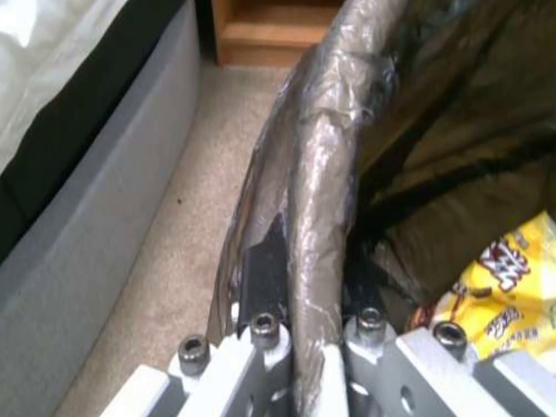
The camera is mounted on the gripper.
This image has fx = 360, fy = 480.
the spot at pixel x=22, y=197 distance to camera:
18.0 inches
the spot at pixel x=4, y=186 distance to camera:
16.7 inches
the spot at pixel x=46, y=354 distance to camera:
19.4 inches
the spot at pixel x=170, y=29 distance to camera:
33.2 inches
